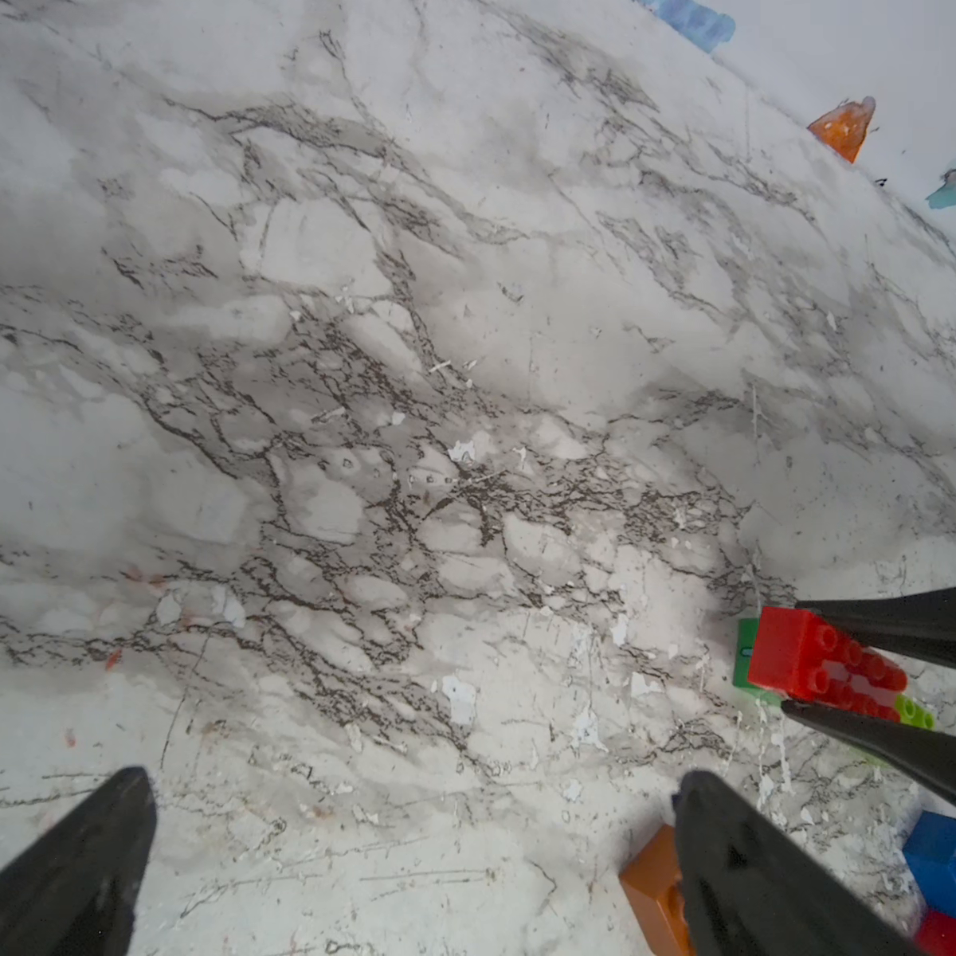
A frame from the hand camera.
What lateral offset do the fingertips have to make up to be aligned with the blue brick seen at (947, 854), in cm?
That's 26.5 cm to the right.
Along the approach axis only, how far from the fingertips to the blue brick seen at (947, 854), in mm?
Something like 96 mm.
